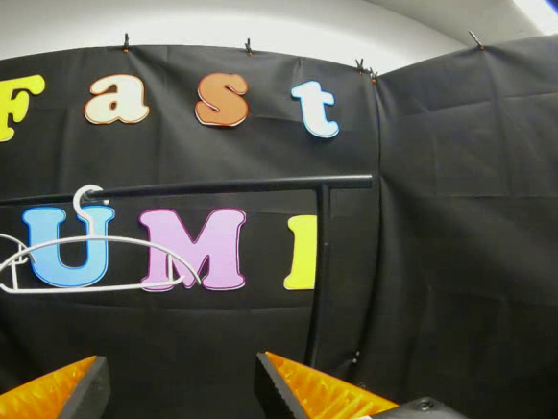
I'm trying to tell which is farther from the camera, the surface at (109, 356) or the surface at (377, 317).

surface at (377, 317)

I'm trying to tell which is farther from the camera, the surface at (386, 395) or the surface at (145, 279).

surface at (386, 395)

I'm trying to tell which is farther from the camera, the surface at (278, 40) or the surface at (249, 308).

surface at (278, 40)

